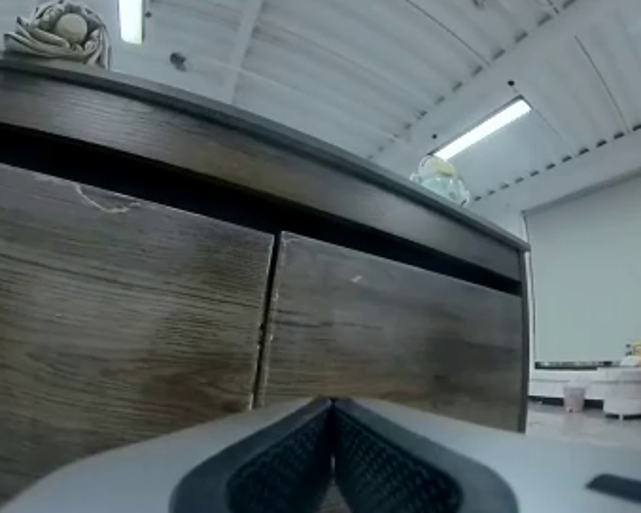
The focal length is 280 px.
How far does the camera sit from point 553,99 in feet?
6.96

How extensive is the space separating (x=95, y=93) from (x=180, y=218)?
12.6 centimetres

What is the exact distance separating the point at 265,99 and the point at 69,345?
3164 mm

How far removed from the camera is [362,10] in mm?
1761

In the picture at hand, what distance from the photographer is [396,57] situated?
2.13m

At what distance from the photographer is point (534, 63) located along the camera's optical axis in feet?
5.72

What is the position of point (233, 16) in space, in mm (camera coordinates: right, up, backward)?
(-704, 1942, -1871)

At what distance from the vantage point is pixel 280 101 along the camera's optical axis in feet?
9.15

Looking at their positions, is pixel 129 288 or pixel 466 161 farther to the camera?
pixel 466 161

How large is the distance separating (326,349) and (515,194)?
4.51 m

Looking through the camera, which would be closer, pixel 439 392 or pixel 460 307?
pixel 439 392

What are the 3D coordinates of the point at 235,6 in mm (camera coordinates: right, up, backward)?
(-671, 1966, -1791)

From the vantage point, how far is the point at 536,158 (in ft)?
9.81

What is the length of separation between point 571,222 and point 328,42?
3.53 metres

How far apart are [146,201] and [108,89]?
10.2 centimetres

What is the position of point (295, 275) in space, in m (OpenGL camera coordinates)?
(-0.019, -0.015, -0.222)

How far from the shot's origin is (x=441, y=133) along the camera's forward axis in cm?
284.9

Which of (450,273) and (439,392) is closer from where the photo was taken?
(439,392)

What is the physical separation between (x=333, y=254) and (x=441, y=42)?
258.8 cm

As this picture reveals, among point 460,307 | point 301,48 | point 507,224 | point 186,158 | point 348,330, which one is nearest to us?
point 186,158

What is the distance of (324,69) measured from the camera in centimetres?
235.4

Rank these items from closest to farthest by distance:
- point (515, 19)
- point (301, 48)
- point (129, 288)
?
point (129, 288) → point (515, 19) → point (301, 48)

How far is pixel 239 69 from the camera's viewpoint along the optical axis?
2213mm
